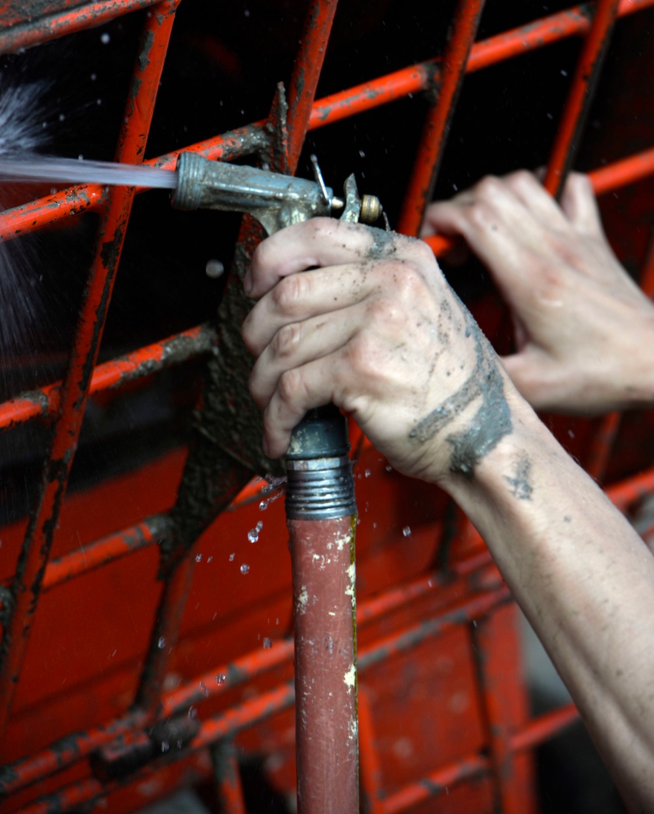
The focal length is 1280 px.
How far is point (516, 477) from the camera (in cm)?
71.2
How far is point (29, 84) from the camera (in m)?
0.744
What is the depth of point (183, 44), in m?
0.803
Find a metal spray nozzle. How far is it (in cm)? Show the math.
Location: (264, 193)
Endpoints: (178, 180), (380, 211)
Size in pixels = √((380 - 178)² + (211 - 180)²) = 204 px
Physical size ≈ 10.5 cm
Depth = focal length × physical size / size in pixels = 1280 × 10.5 / 204 = 65.9 cm
